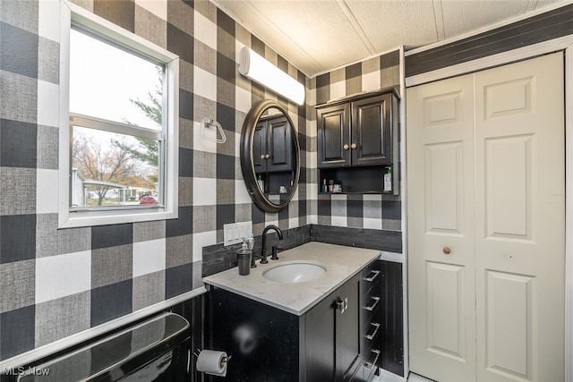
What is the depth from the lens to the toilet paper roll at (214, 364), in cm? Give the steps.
Edges: (196, 360), (227, 365)
Physical span across the line of sight ≈ 14.7 cm
Span in the image = √((227 − 196)² + (365 − 360)²) = 31 px
Focal length ≈ 250 px
Depth = focal length × physical span / span in the image = 250 × 14.7 / 31 = 118.5 cm
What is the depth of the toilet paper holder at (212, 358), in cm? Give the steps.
Edges: (196, 358), (230, 358)
Physical span across the line of sight ≈ 17.8 cm
Span in the image = 230 − 196 = 34 px
Depth = focal length × physical span / span in the image = 250 × 17.8 / 34 = 130.9 cm
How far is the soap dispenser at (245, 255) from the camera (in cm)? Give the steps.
Edges: (244, 239), (244, 275)
Physical span across the line of sight ≈ 21.3 cm
Span in the image = 275 − 239 = 36 px
Depth = focal length × physical span / span in the image = 250 × 21.3 / 36 = 147.9 cm
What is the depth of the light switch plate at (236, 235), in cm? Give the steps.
Edges: (223, 234), (253, 234)
Physical span across the line of sight ≈ 18.7 cm
Span in the image = 253 − 223 = 30 px
Depth = focal length × physical span / span in the image = 250 × 18.7 / 30 = 155.8 cm
